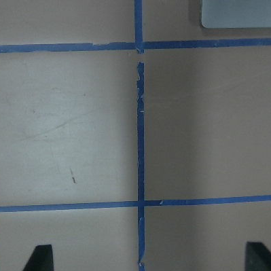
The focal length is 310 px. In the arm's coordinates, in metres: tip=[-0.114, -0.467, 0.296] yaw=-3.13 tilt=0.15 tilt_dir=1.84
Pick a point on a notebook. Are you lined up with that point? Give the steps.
Notebook: pixel (270, 1)
Where the gripper would land: (124, 123)
Error right in the image ≈ 0.194 m
Error up in the image ≈ 0.160 m
Image right, in the arm's axes = (cos(yaw), sin(yaw)) = (cos(-3.13), sin(-3.13)) = (-1.000, -0.012)
Image up, in the arm's axes = (-sin(yaw), cos(yaw)) = (0.012, -1.000)
Move = error right × image right + error up × image up = 0.194 × (-1.000, -0.012) + 0.160 × (0.012, -1.000) = (-0.192, -0.162) m
Target = tip + move = (-0.114, -0.467) + (-0.192, -0.162) = (-0.306, -0.629) m
Length of the move = √((-0.192)² + (-0.162)²) = 0.251 m
Lined up (within 0.02 m)? 0.251 ≥ 0.02, so no
